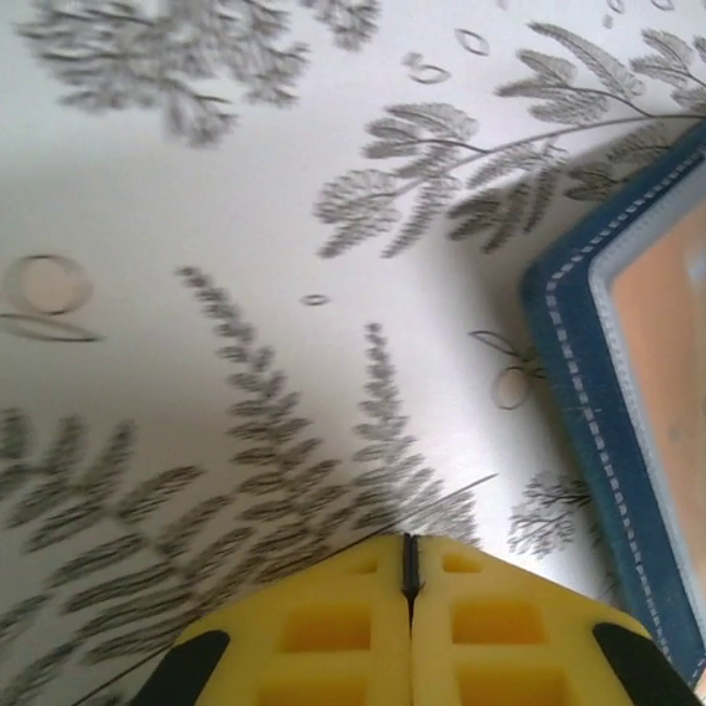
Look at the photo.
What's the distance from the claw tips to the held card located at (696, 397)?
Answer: 6.2 cm
